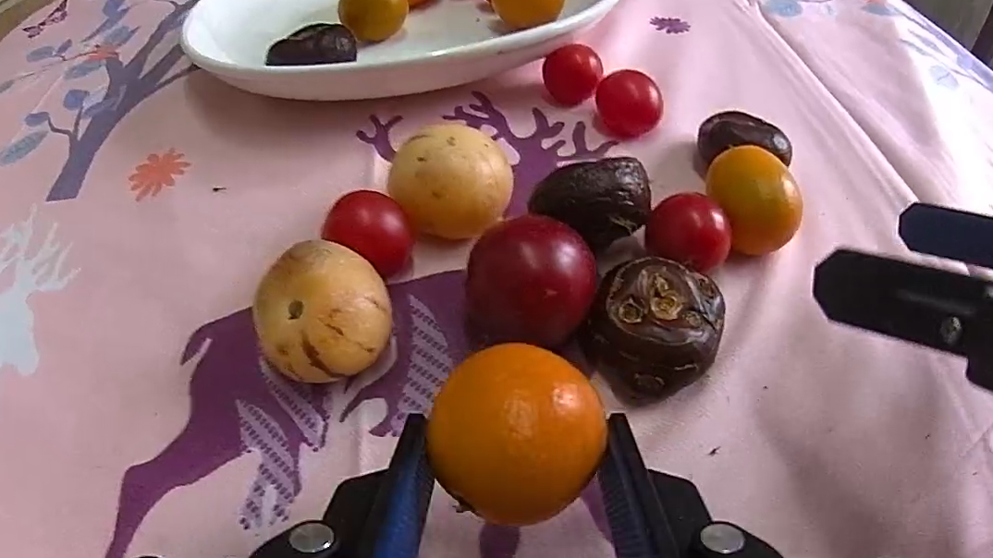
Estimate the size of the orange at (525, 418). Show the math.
Real size ≈ 3.4 cm
Edges: (467, 507), (565, 360)
Apparent size = √((565 − 467)² + (507 − 360)²) = 177 px
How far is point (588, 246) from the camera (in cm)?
16.3
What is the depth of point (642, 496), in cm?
8.6
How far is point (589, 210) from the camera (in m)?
0.17
